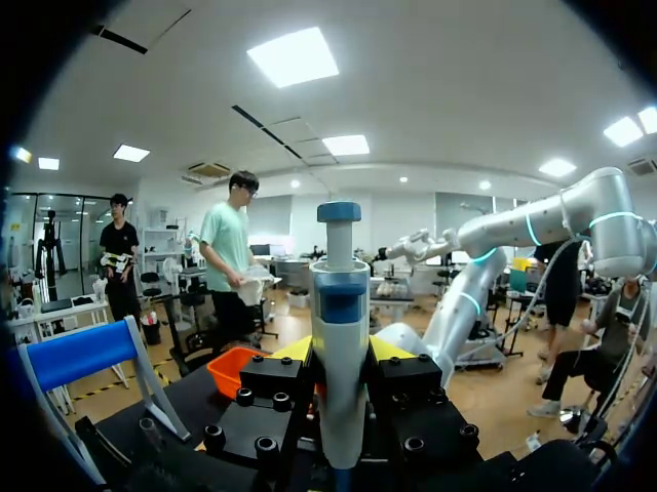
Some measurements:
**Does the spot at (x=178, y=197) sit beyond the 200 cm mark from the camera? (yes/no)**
yes

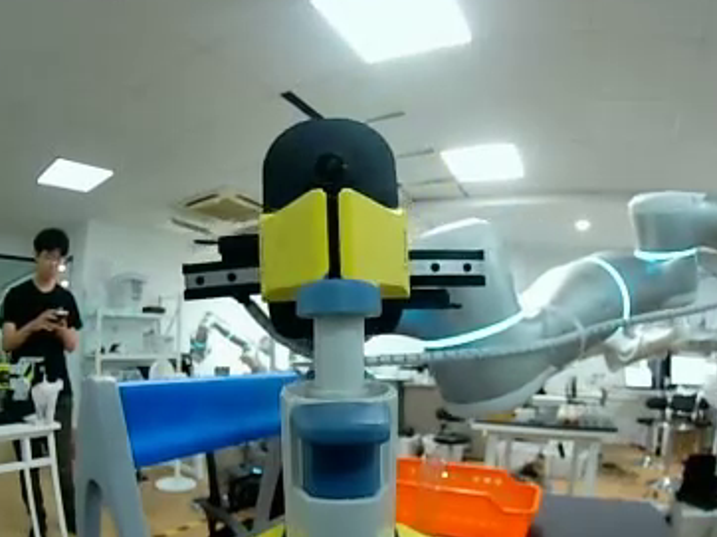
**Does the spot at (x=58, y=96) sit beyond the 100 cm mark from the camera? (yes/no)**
yes

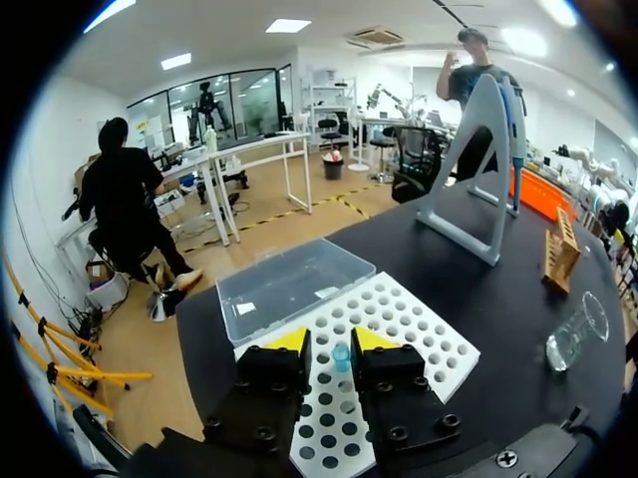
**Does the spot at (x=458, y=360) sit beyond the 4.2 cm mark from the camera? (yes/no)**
yes

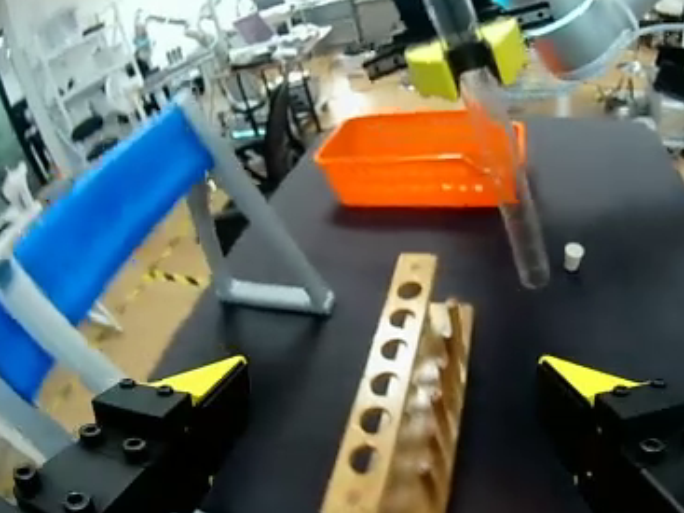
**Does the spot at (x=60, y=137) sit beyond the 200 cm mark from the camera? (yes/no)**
yes

